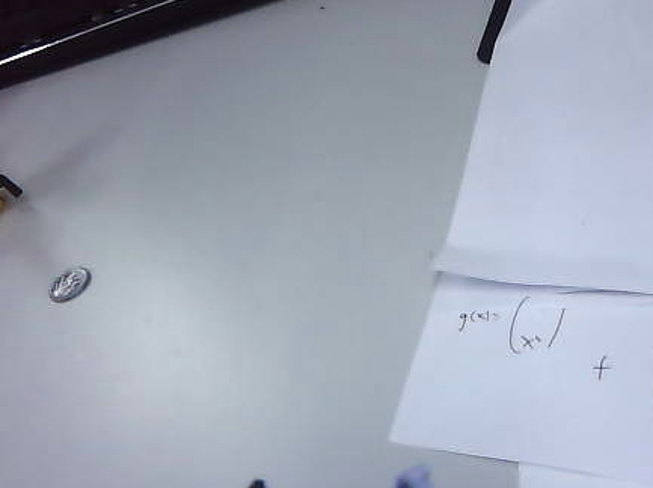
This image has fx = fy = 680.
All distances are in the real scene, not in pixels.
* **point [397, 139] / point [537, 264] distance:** 11 centimeters
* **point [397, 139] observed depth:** 32 centimeters
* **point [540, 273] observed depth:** 24 centimeters
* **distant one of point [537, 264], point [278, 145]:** point [278, 145]
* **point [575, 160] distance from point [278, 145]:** 15 centimeters
